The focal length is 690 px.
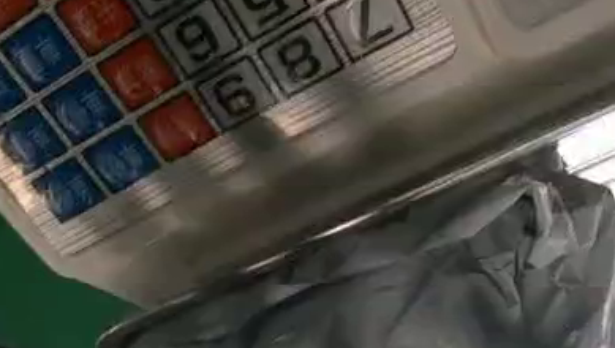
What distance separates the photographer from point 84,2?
0.501ft

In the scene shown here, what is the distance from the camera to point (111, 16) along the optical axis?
0.154m

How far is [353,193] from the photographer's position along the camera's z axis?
0.564ft

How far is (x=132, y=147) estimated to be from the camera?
0.173m

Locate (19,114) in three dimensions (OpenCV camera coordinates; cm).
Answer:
(-7.2, -1.5, 17.1)

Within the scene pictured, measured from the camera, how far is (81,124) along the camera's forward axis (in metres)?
0.171

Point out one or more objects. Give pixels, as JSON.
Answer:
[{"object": "wrinkled parcel", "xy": [451, 329]}]

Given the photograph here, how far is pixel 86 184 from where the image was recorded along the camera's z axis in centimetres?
18.0

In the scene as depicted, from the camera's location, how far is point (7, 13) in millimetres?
156

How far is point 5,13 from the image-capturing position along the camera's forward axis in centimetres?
15.6
